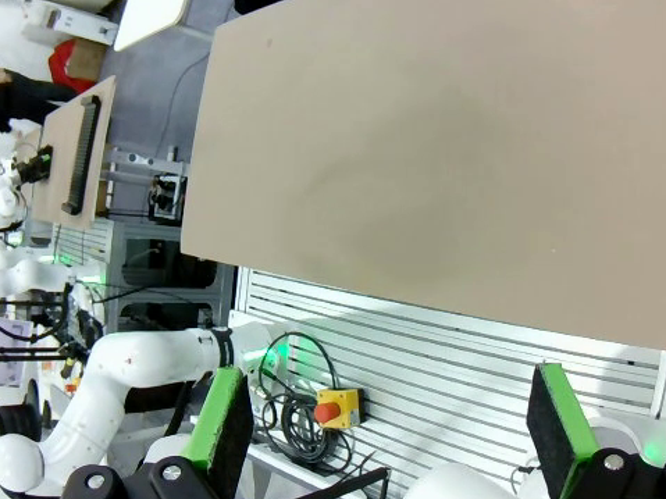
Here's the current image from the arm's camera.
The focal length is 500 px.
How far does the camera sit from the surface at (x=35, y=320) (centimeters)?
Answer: 258.5 centimeters
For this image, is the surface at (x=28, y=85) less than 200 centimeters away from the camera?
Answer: No
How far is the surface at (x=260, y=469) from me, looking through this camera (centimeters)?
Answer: 111.8 centimeters
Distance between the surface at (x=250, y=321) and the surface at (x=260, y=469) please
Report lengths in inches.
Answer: 14.3 inches
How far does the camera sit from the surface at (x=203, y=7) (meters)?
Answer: 3.257 meters
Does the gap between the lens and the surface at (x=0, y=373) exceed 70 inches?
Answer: Yes
